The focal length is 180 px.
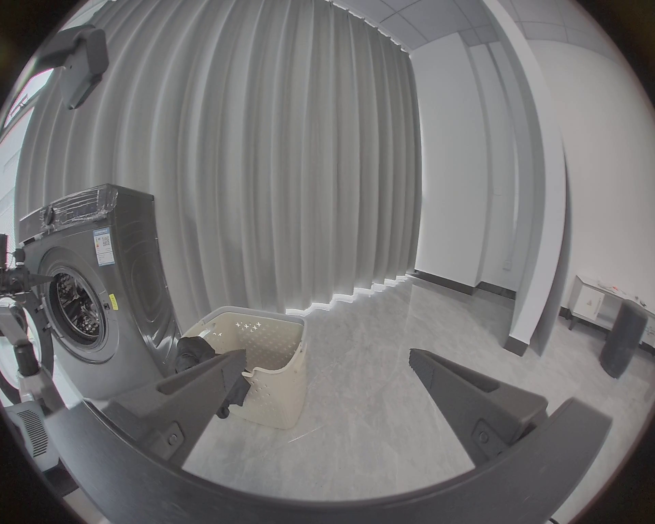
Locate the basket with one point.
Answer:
(273, 368)

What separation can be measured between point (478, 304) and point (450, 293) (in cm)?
30.9

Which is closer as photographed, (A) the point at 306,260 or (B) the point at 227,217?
(B) the point at 227,217

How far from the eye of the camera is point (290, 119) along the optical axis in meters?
0.895

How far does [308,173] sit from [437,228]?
150.8 cm

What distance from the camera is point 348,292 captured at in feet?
4.912

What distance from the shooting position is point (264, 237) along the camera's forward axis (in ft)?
3.340

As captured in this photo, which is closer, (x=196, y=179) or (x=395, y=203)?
(x=196, y=179)

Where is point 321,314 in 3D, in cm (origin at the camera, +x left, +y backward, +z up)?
(4.5, -127.9, -38.5)

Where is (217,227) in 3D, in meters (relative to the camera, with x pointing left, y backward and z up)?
(0.621, -0.888, 0.196)

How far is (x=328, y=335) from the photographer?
1.036 meters

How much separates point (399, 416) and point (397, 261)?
4.847 ft

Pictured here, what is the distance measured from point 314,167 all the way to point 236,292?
93.4 centimetres

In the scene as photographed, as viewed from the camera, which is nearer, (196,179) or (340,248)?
(196,179)

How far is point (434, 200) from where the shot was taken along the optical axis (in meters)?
1.705

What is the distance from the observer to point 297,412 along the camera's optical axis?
19.95 inches

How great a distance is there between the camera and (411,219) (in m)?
1.806

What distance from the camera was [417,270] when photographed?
2.043 meters
